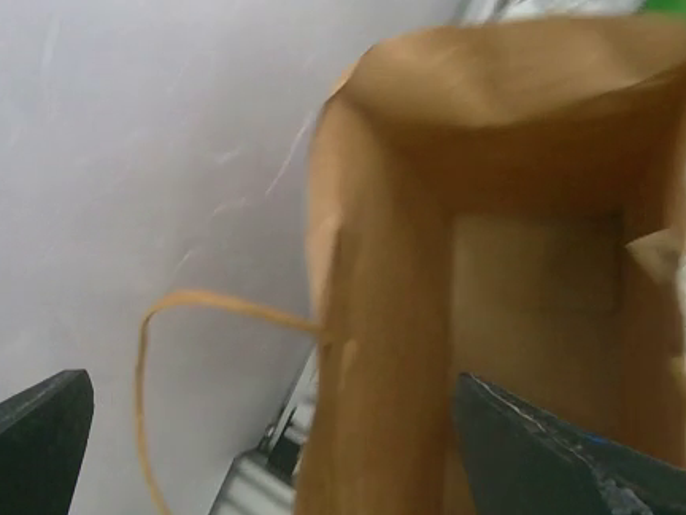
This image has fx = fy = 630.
> Okay, how far behind the spot at pixel (647, 104) does the spot at pixel (469, 261) sit? [cm]
26.6
> How far off is the spot at pixel (507, 151) from the spot at pixel (647, 104)? [cm]
7.4
> Which is closest to the camera between the spot at pixel (577, 120) and the spot at pixel (272, 212)?
spot at pixel (577, 120)
> Can you tell if the spot at pixel (164, 154) is more than 50 centimeters away from the camera?
no
> Estimate depth: the spot at pixel (507, 151). [cm]
29.9
> Depth reading at the spot at pixel (516, 180)? [cm]
36.7
> Work out how far the spot at pixel (577, 120) is from the spot at pixel (272, 212). [cm]
21.8
